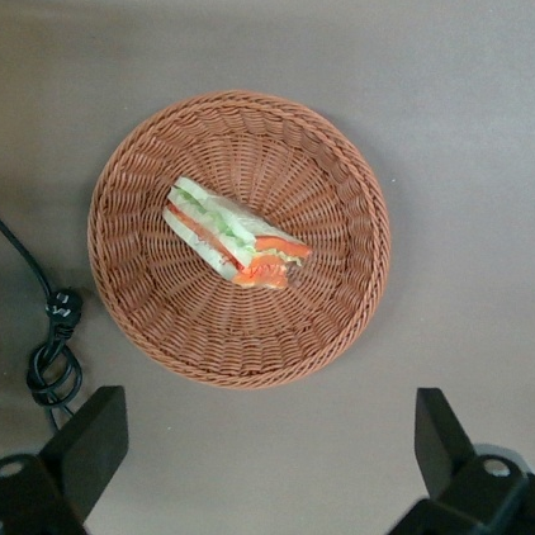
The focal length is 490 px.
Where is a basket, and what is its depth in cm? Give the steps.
Position in the image: (131, 294)
Endpoints: (88, 240), (389, 240)
Size in pixels = 389 - 88 = 301 px
Physical size ≈ 29.0 cm
Distance = focal length * physical size / size in pixels = 490 * 29.0 / 301 = 47.2 cm
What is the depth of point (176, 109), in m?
0.448
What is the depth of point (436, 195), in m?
0.513
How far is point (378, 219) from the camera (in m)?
0.462
